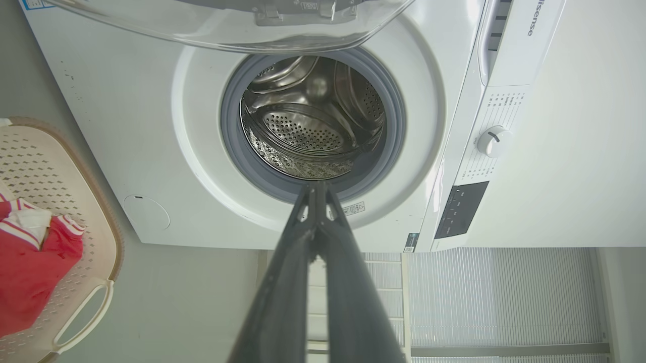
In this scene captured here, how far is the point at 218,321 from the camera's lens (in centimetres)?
112.9

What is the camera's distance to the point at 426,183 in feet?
1.632

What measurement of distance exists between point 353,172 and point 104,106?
0.495 m

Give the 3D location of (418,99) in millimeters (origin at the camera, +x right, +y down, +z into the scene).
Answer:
(164, -128, 424)

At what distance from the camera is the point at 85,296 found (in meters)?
0.378

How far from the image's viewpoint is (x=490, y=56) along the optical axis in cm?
37.7

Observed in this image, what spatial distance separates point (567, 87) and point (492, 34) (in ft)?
0.662

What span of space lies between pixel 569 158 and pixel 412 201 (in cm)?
34.5

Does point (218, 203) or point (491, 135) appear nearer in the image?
point (491, 135)

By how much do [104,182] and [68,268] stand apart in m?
0.235

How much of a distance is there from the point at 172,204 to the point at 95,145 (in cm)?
18.9

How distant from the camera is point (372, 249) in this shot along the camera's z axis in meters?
0.597

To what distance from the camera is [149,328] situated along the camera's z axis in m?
0.701

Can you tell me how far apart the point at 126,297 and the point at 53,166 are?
0.439m

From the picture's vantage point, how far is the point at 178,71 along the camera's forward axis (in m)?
0.405

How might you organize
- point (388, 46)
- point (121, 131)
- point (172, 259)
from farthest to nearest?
point (172, 259) > point (121, 131) > point (388, 46)

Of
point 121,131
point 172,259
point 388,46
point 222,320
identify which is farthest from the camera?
point 222,320

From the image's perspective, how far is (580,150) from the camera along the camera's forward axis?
492 millimetres

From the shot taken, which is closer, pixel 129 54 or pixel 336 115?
pixel 129 54

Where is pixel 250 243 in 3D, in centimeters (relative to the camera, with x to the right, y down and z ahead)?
(-17.4, 16.9, 60.0)

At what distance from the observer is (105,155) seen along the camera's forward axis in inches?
19.67

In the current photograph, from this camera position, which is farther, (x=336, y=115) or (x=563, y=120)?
(x=336, y=115)

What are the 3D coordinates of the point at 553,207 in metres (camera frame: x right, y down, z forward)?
(0.556, 0.081, 0.577)
